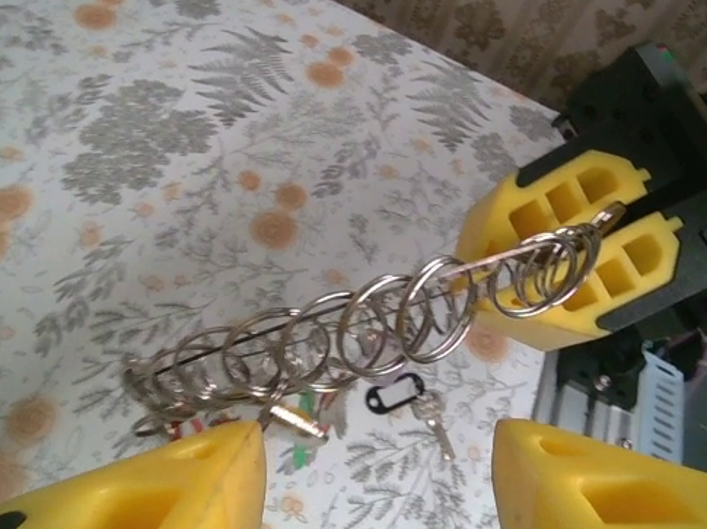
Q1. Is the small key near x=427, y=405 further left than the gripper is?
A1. No

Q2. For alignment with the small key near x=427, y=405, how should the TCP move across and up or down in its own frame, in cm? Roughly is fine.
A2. right 4 / down 23

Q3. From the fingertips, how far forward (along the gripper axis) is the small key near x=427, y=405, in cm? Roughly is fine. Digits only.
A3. 26

